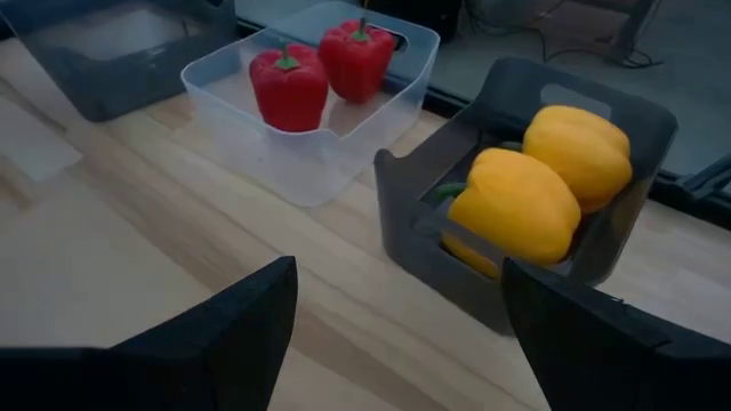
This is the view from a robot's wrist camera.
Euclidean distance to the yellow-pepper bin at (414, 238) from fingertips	0.120 m
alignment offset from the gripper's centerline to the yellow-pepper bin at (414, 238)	right 0.016 m; down 0.042 m
